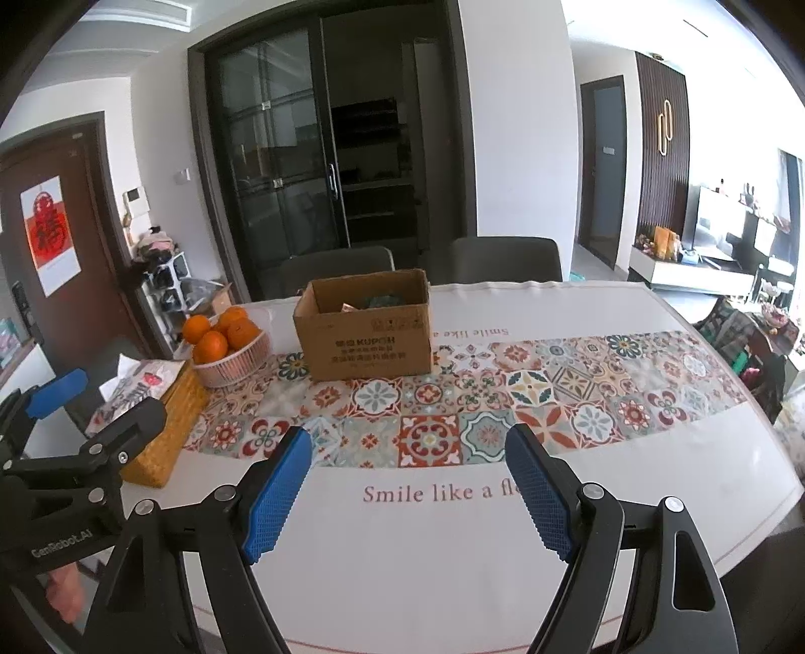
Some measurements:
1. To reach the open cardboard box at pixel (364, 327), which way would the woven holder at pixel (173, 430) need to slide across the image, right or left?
right
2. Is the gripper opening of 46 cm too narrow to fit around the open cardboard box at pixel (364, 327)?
no
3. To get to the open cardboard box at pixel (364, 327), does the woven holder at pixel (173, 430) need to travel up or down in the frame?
up
